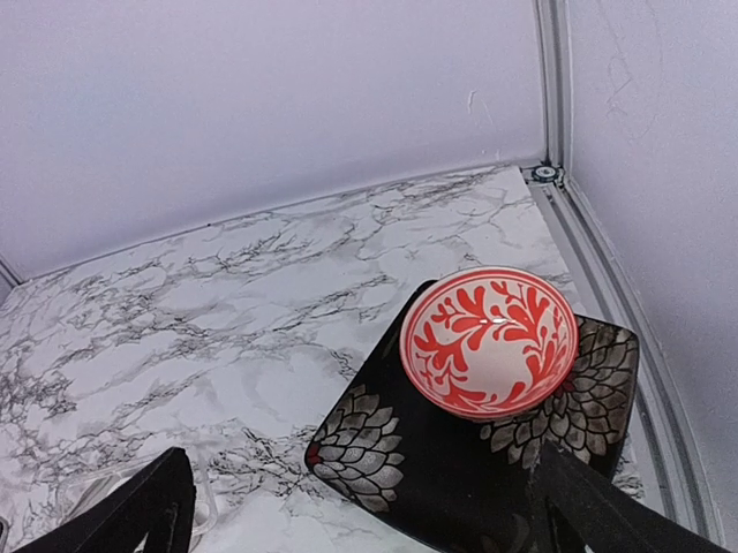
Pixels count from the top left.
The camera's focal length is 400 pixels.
> Which object, the spot at <238, 30> or the black flower-patterned tray near <439, 484>, has more distance to the camera? Use a full sentence.
Of the spot at <238, 30> and the black flower-patterned tray near <439, 484>, the one sitting further away is the spot at <238, 30>.
> the spot at <543, 20> or the spot at <514, 520> nearer to camera
Use a full sentence.
Between the spot at <543, 20> and the spot at <514, 520>, the one more in the foreground is the spot at <514, 520>.
> Let me know the depth of the spot at <456, 228>. [millimetres] Use a full sentence.
From the lens, the spot at <456, 228> is about 423 mm away.
> By what amount is the spot at <80, 278> deeper than the spot at <81, 446> in millimetres? Use a full sentence.
Compared with the spot at <81, 446>, the spot at <80, 278> is farther from the lens by 282 mm.
> Camera-to-spot at <224, 318> range in millimetres? Use a full sentence.
From the viewpoint of this photo, the spot at <224, 318> is 423 mm away.
